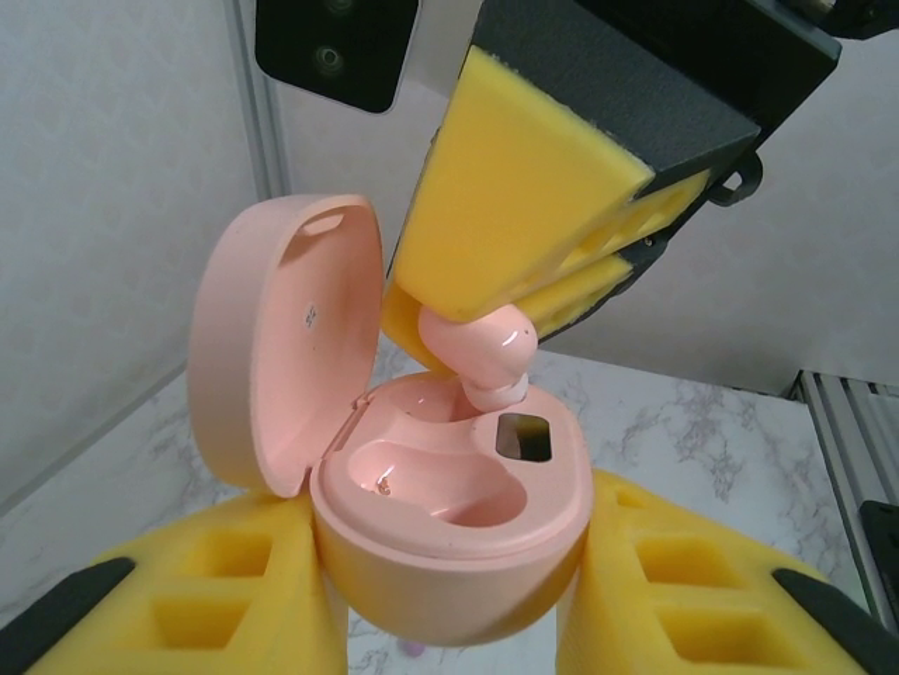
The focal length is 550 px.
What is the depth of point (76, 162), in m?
0.51
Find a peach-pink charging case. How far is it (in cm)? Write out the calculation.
Pixel: (451, 540)
Edge pixels: (212, 255), (551, 606)
Size in pixels = √((551 − 212)² + (606 − 255)²) = 488 px
Physical size ≈ 6.6 cm
Depth = focal length × physical size / size in pixels = 550 × 6.6 / 488 = 7.4 cm
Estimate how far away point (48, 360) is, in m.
0.53
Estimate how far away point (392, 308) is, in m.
0.10
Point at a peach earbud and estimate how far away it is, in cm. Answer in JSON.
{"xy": [492, 350], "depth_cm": 9.0}
